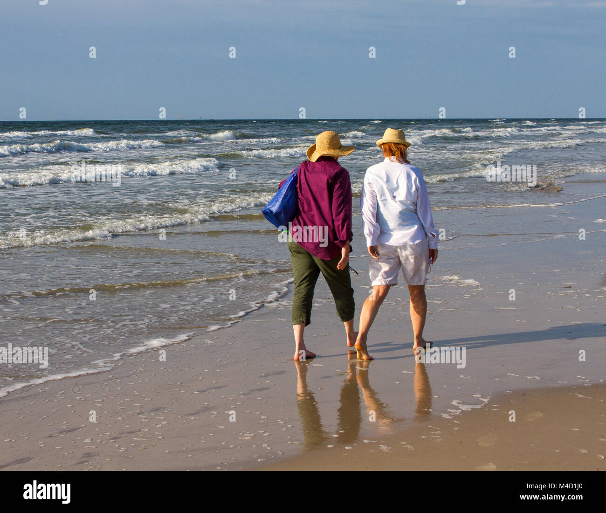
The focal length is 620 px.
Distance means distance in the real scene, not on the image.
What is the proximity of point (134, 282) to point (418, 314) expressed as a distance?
12.2 ft

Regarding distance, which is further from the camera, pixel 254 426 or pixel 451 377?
pixel 451 377

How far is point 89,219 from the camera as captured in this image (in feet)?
37.0

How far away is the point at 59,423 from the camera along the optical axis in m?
3.54

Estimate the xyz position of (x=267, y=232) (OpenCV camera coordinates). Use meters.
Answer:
(-0.62, -0.42, 10.72)

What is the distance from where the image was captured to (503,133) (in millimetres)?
55281

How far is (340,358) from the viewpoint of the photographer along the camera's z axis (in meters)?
4.59

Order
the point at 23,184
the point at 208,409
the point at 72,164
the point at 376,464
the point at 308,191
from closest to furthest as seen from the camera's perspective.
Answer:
the point at 376,464, the point at 208,409, the point at 308,191, the point at 23,184, the point at 72,164

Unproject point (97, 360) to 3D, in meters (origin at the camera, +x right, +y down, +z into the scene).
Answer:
(-1.55, 0.78, 4.67)

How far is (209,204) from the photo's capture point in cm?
1352

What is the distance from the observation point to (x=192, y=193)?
15.5 m

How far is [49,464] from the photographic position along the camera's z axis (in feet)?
10.0

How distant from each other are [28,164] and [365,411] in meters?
22.0

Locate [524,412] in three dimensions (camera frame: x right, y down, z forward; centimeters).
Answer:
(126, 89, 352)

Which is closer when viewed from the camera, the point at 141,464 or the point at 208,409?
the point at 141,464

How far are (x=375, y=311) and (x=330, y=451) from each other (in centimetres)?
160

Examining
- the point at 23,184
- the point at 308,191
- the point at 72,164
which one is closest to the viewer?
the point at 308,191

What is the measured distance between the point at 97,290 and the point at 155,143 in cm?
3013

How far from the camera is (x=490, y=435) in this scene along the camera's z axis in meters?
3.24

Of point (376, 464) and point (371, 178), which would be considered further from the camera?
point (371, 178)

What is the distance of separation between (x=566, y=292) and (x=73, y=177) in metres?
15.5

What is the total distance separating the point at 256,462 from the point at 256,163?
23.0 meters

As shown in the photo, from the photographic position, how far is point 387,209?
14.2 ft
